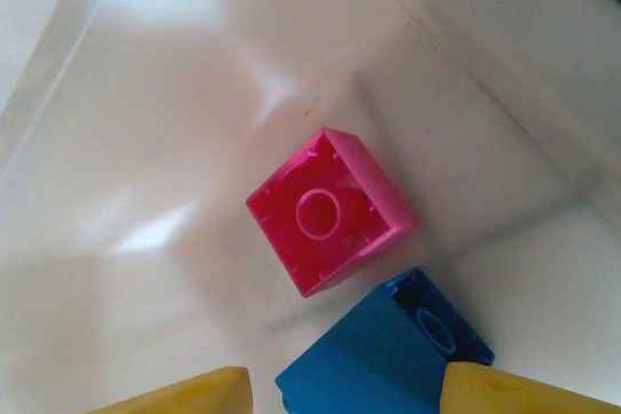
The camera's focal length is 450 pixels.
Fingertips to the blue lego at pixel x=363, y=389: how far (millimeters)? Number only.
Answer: 10
